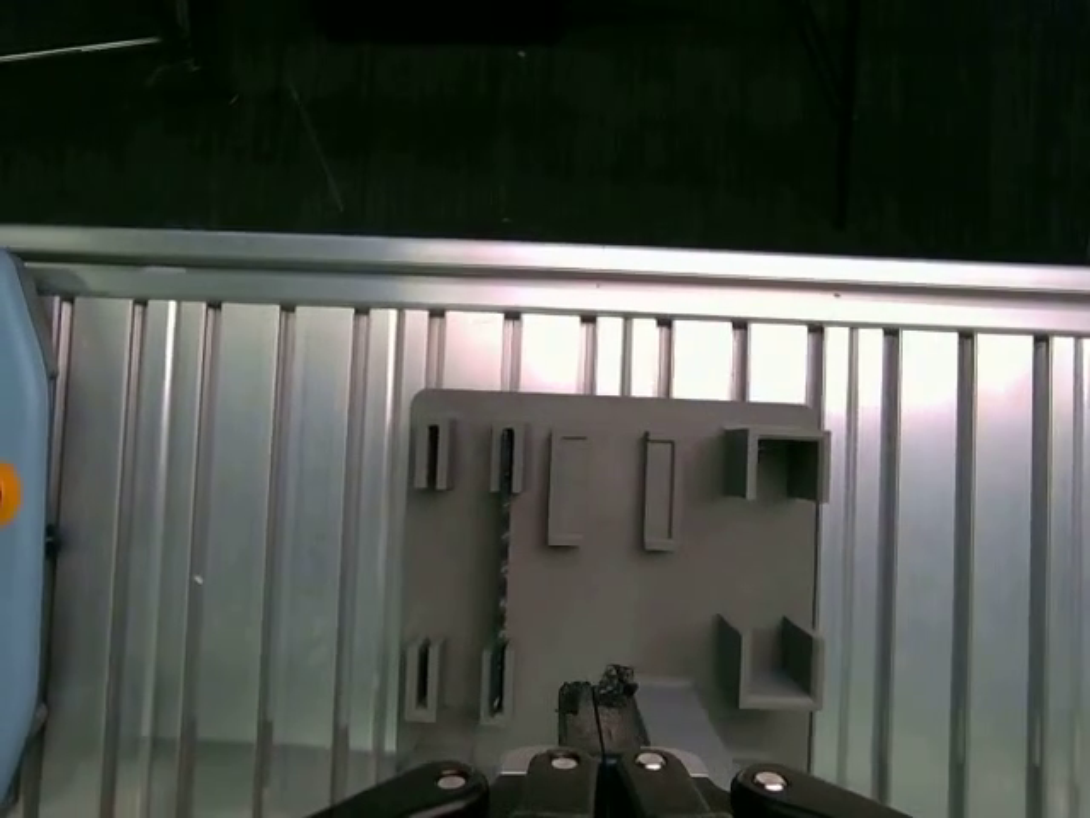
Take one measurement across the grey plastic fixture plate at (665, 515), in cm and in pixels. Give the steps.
True span ≈ 20.8 cm
Opposite edges: (404, 577), (814, 586)
Apparent span = √((814 - 404)² + (586 - 577)²) = 410 px
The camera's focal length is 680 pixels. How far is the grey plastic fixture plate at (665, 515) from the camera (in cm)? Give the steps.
Distance from the camera = focal length · true span / apparent span = 680 · 20.8 / 410 = 34.5 cm
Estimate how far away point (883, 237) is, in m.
1.120
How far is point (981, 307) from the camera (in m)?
0.351
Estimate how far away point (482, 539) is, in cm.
34.2
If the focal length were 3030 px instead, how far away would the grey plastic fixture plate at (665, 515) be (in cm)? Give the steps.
Distance from the camera = focal length · true span / apparent span = 3030 · 20.8 / 410 = 153.7 cm
